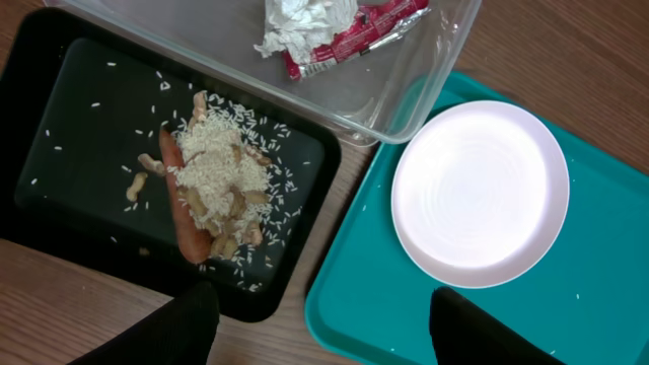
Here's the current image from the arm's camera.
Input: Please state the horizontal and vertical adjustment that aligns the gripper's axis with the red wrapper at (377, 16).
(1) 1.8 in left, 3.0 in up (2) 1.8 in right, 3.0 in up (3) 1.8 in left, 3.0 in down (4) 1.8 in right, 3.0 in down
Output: 2
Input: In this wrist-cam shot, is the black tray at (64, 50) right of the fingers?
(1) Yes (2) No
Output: 2
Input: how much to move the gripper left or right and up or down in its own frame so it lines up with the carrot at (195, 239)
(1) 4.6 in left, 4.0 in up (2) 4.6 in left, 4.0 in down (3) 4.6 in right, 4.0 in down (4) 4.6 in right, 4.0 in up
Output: 2
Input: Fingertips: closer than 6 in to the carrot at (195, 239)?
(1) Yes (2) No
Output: 2
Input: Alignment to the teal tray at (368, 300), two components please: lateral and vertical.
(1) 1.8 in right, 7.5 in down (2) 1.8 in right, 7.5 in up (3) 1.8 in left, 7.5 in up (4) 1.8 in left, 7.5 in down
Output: 1
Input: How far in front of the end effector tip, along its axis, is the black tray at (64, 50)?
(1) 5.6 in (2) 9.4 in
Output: 2
